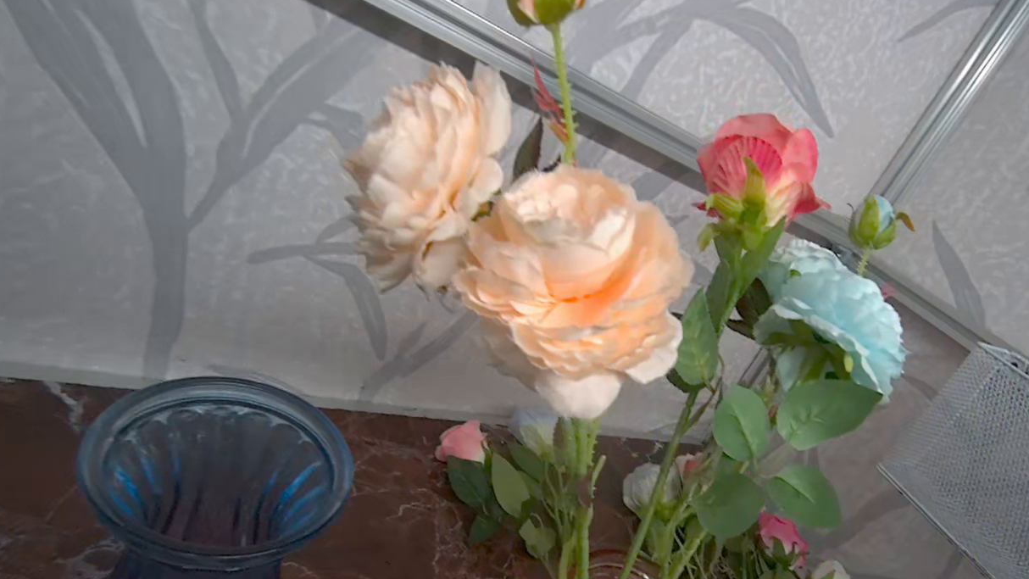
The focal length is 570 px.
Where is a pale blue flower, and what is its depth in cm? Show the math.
Location: (825, 297)
Opposite edges: (761, 279), (902, 343)
Apparent size = sqrt((902 - 761)**2 + (343 - 279)**2) = 155 px
Physical size ~ 8.4 cm
Depth = focal length * physical size / apparent size = 570 * 8.4 / 155 = 30.9 cm
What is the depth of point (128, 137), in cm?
45.2
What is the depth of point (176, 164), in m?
0.476
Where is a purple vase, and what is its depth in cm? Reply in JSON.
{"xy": [215, 467], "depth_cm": 27.8}
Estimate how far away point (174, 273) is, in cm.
52.2
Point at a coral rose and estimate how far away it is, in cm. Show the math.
Location: (571, 280)
Opposite edges: (489, 342), (670, 226)
Apparent size = sqrt((670 - 489)**2 + (342 - 226)**2) = 215 px
Physical size ~ 6.5 cm
Depth = focal length * physical size / apparent size = 570 * 6.5 / 215 = 17.2 cm
